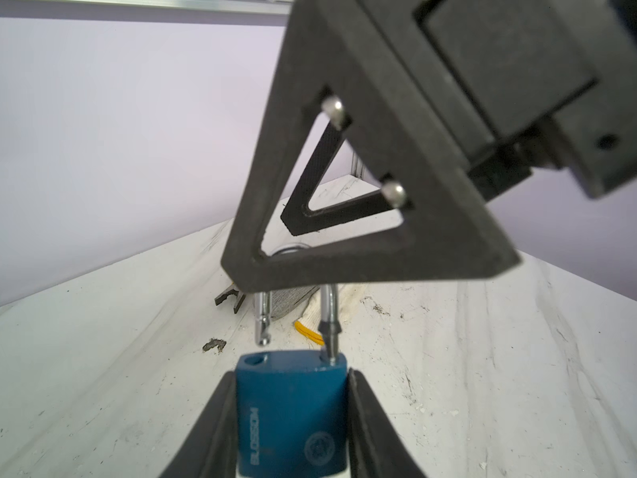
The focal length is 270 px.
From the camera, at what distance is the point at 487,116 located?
0.053 m

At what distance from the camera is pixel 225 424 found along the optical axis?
0.073 m

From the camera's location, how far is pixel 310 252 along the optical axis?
0.081 metres

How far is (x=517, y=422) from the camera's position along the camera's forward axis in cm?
32.7

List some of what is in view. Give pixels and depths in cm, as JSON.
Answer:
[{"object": "blue padlock", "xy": [292, 413], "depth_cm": 8.4}]

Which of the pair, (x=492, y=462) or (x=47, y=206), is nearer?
(x=492, y=462)

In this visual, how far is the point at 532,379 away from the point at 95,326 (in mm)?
604

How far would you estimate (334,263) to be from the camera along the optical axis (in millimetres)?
76

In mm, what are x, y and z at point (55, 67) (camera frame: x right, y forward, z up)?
(-372, 344, 227)

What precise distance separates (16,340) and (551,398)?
708mm

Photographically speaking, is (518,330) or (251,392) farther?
(518,330)

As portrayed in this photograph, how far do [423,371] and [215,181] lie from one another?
510 millimetres

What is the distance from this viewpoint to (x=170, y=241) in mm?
568

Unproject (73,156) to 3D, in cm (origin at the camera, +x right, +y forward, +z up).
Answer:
(-39.6, 39.7, 12.5)

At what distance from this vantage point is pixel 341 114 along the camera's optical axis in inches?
2.31

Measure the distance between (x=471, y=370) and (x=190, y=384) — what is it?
361 millimetres

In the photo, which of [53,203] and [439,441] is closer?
[439,441]

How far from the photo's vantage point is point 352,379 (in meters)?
0.089
